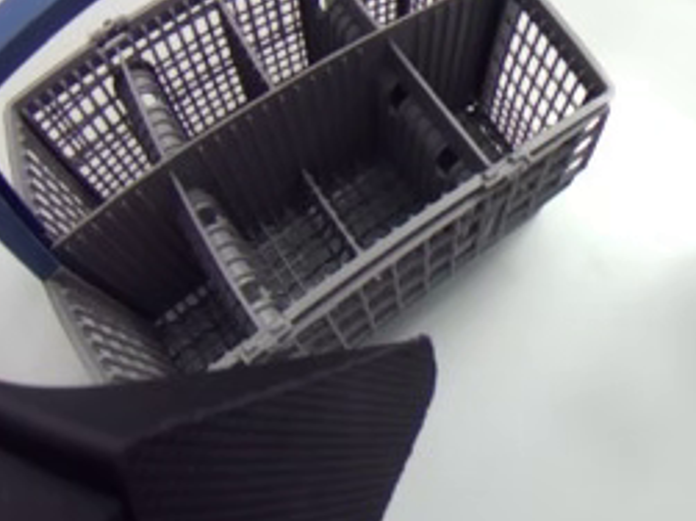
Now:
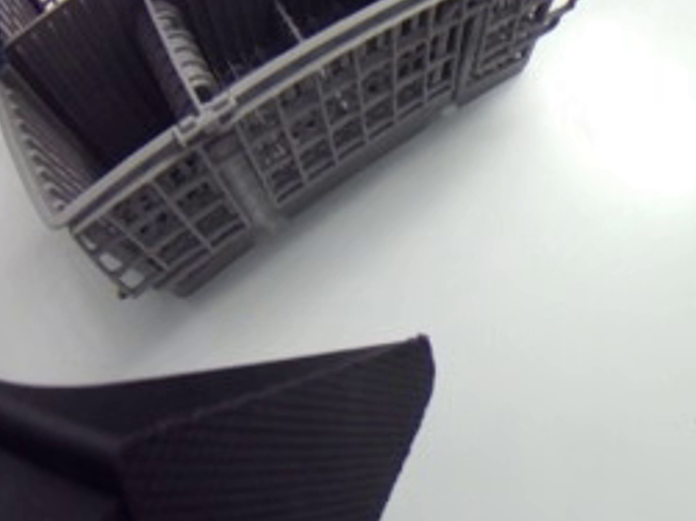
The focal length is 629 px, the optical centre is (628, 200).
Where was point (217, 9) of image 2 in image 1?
[248, 186]
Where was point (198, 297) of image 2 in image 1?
hidden
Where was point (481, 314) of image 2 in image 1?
[510, 446]
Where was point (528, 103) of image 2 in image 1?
[544, 244]
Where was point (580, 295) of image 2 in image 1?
[599, 424]
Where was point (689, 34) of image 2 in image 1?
[694, 160]
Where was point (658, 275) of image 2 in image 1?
[669, 401]
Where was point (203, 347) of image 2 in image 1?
hidden
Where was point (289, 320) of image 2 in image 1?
hidden
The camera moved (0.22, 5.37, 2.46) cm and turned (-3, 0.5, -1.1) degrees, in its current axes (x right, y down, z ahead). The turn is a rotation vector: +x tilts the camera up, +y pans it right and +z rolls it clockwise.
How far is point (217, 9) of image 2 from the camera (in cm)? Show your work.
Match in image 1: (248, 186)
Lens distortion: too large to triangulate
Depth ≈ 19.5 cm
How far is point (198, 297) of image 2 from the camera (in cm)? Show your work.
Match in image 1: hidden, so can't triangulate
Depth ≈ 22.4 cm
